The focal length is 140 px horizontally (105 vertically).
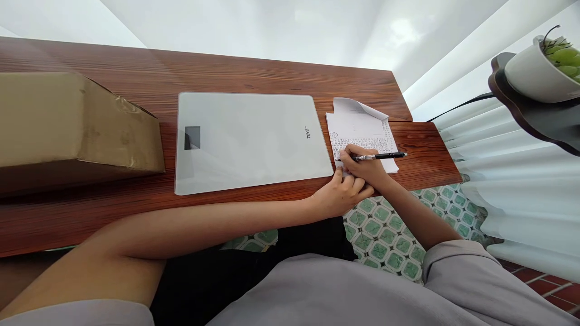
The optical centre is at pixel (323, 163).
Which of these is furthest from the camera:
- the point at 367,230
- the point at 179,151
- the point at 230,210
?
the point at 367,230

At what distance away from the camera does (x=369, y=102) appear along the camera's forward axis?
0.400 m

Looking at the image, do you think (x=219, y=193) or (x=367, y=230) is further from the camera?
(x=367, y=230)

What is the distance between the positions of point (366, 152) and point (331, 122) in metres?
0.150

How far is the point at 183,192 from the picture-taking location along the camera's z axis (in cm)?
22.7

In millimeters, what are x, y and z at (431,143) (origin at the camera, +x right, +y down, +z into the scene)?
(307, -75, 407)

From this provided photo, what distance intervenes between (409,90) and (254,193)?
0.601 m

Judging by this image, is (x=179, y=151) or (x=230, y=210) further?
(x=179, y=151)

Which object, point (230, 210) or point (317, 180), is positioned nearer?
point (230, 210)

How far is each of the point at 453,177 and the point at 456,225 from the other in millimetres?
899

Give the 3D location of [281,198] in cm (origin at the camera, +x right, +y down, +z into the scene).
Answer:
(-7.8, 8.7, 26.7)

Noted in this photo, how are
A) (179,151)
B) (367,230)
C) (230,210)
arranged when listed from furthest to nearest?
(367,230) → (179,151) → (230,210)

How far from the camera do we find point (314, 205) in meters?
0.234

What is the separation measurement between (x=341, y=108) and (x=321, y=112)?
0.055 m

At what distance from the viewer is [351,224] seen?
772 mm

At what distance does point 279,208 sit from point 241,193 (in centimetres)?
9.0

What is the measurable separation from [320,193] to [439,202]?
1.111m

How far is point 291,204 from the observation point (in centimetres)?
22.7

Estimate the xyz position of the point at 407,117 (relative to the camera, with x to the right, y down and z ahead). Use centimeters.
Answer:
(24.7, -17.5, 41.8)

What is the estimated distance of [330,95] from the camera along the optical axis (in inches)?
14.71

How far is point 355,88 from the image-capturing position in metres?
0.407

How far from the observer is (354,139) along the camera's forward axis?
0.349m

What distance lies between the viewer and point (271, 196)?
0.263 meters
